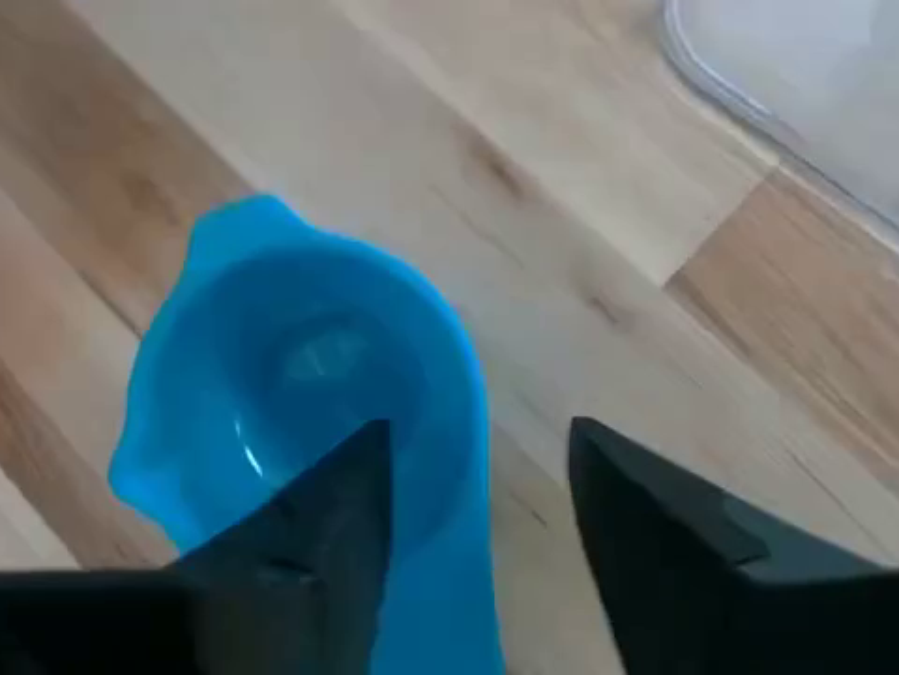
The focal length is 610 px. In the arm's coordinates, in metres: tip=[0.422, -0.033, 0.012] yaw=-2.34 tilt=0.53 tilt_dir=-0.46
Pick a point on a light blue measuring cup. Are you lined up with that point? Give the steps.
Light blue measuring cup: pixel (298, 441)
Spot straight below the gripper: (489, 443)
Offset right in the image ≈ -0.040 m
Offset up in the image ≈ 0.001 m
Image right, in the arm's axes = (cos(yaw), sin(yaw)) = (cos(-2.34), sin(-2.34)) = (-0.696, -0.718)
Image up, in the arm's axes = (-sin(yaw), cos(yaw)) = (0.718, -0.696)
Move = offset right × image right + offset up × image up = -0.040 × (-0.696, -0.718) + 0.001 × (0.718, -0.696) = (0.029, 0.028) m
Target = tip + move = (0.422, -0.033) + (0.029, 0.028) = (0.451, -0.005) m
Distance to move = √(0.029² + 0.028²) = 0.040 m
Lined up (within 0.02 m)? 0.040 ≥ 0.02, so no
